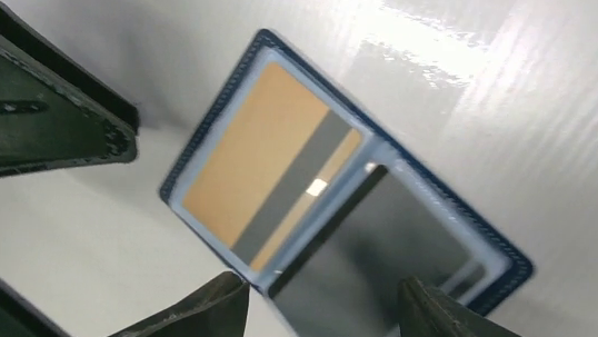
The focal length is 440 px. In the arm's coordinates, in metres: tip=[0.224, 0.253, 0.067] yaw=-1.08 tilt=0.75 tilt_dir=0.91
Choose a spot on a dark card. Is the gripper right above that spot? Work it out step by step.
Dark card: at (370, 268)
Going straight down, the gripper lands at: (370, 251)
Gap right in the image ≈ 0.000 m
Gap up in the image ≈ -0.008 m
Image right, in the arm's axes = (cos(yaw), sin(yaw)) = (cos(-1.08), sin(-1.08)) = (0.471, -0.882)
Image up, in the arm's axes = (-sin(yaw), cos(yaw)) = (0.882, 0.471)
Move = gap right × image right + gap up × image up = 0.000 × (0.471, -0.882) + (-0.008) × (0.882, 0.471) = (-0.007, -0.004) m
New position = tip + move = (0.224, 0.253) + (-0.007, -0.004) = (0.217, 0.249) m
Length of the move = √((-0.007)² + (-0.004)²) = 0.008 m
Lined up (within 0.02 m)? 0.008 < 0.02, so yes
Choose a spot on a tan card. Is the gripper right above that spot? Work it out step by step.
Tan card: at (267, 174)
Going straight down, the gripper lands at: (370, 251)
Gap right in the image ≈ -0.053 m
Gap up in the image ≈ 0.034 m
Image right, in the arm's axes = (cos(yaw), sin(yaw)) = (cos(-1.08), sin(-1.08)) = (0.471, -0.882)
Image up, in the arm's axes = (-sin(yaw), cos(yaw)) = (0.882, 0.471)
Move = gap right × image right + gap up × image up = -0.053 × (0.471, -0.882) + 0.034 × (0.882, 0.471) = (0.005, 0.063) m
New position = tip + move = (0.224, 0.253) + (0.005, 0.063) = (0.229, 0.316) m
Length of the move = √(0.005² + 0.063²) = 0.063 m
Lined up (within 0.02 m)? 0.063 ≥ 0.02, so no
